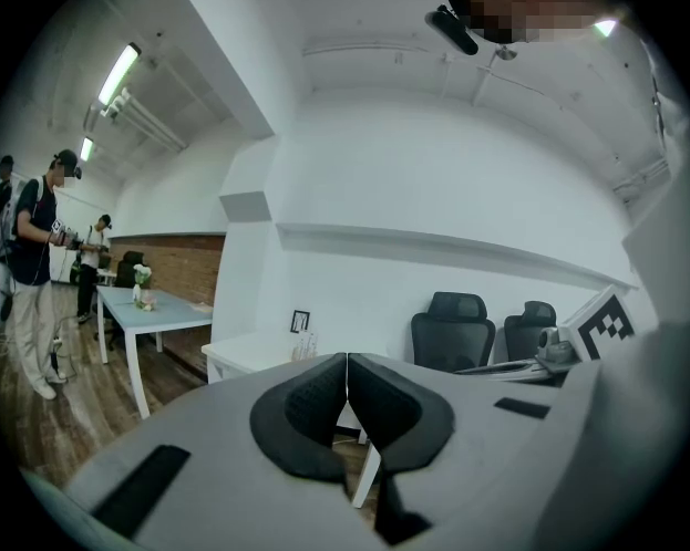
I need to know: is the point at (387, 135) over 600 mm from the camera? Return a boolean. True
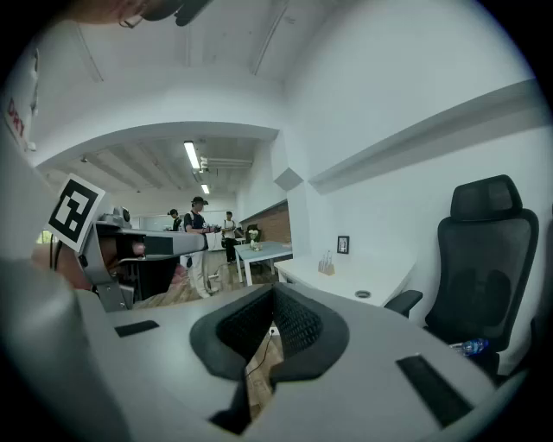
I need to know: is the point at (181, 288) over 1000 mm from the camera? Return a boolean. True
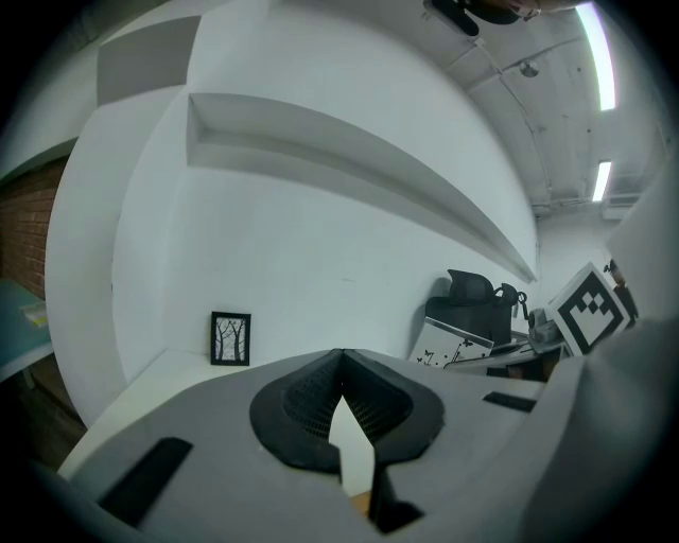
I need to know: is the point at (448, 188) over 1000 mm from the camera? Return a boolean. False
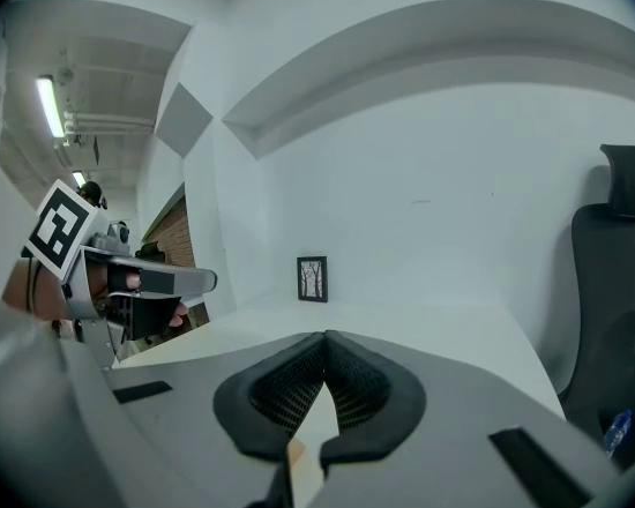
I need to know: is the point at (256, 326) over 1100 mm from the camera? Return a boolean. False
